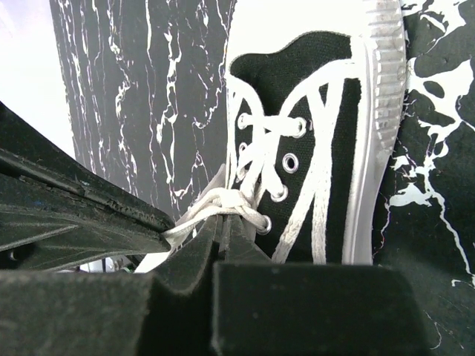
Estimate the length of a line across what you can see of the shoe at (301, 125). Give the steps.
Physical size ≈ 8.4 cm
Opposite edges: (227, 111), (393, 144)
Size in the image = √((393 - 227)² + (144 - 111)²) = 169 px
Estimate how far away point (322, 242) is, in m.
0.131
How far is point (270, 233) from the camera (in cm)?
13.7
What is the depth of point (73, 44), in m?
0.487
